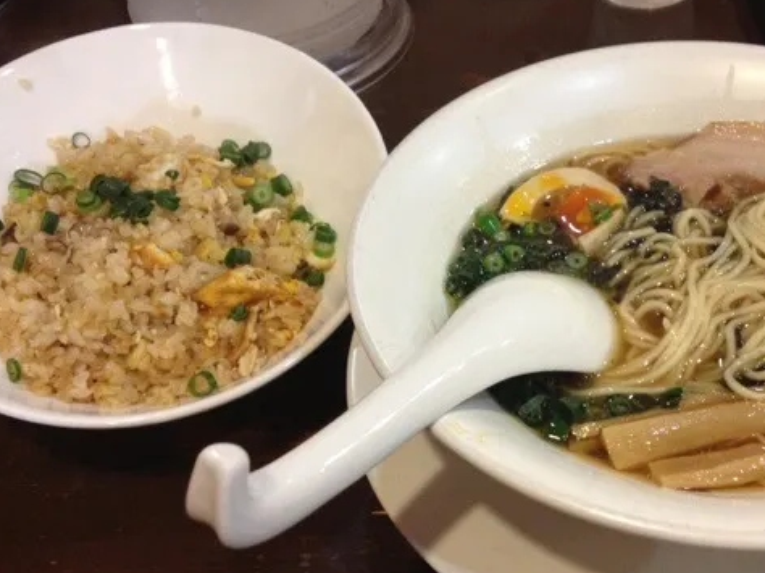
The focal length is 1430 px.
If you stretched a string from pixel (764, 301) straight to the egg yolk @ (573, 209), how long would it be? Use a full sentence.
The Euclidean distance from pixel (764, 301) to the egg yolk @ (573, 209) measures 0.083 m.
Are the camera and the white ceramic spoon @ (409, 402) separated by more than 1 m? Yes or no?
No
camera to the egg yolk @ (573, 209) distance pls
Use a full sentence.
Looking through the camera, the egg yolk @ (573, 209) is about 0.570 m away.
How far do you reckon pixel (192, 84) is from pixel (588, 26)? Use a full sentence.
Measured point to point, pixel (192, 84) and pixel (588, 26) are 0.206 m apart.
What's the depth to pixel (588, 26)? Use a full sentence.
Pixel (588, 26) lies at roughly 0.738 m from the camera.
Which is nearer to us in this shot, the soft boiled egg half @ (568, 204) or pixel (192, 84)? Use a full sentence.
Looking at the soft boiled egg half @ (568, 204) and pixel (192, 84), the camera sits closer to the soft boiled egg half @ (568, 204).
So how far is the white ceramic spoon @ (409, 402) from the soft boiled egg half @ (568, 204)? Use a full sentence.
The direct distance between the white ceramic spoon @ (409, 402) and the soft boiled egg half @ (568, 204) works out to 0.160 m.
